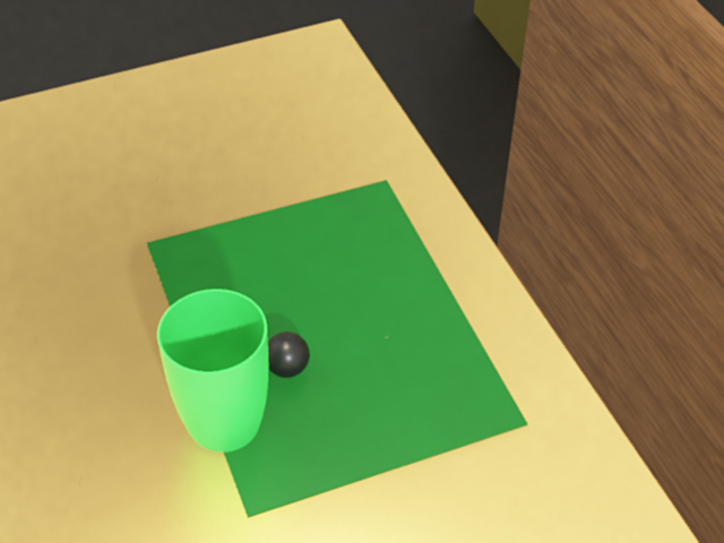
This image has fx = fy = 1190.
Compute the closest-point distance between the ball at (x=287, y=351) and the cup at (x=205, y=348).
2.2 cm.
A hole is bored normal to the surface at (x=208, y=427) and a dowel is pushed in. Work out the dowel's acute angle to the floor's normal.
83 degrees.
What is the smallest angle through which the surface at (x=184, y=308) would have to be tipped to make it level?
90 degrees.
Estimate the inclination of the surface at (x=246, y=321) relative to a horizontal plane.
89 degrees.
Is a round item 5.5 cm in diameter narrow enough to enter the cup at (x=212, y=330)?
Yes.
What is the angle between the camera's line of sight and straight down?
42 degrees.
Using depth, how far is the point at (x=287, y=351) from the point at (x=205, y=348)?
7.1 cm.
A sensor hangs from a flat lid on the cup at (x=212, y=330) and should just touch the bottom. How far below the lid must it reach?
12.0 cm.
